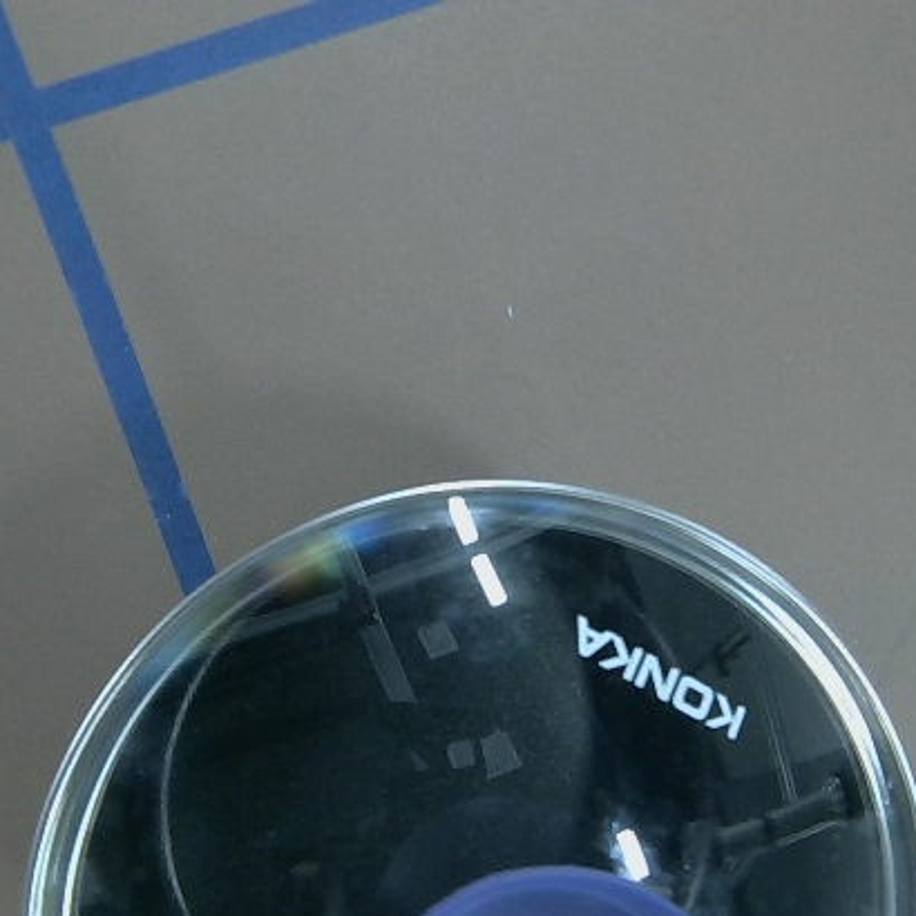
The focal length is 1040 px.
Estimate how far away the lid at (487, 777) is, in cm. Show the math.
True span ≈ 17.1 cm
Opposite edges: (59, 777), (908, 777)
Apparent span = 908 - 59 = 849 px
Distance = focal length * true span / apparent span = 1040 * 17.1 / 849 = 20.9 cm
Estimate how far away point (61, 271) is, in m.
0.266
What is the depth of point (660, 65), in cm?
28.1
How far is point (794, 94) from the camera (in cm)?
28.6
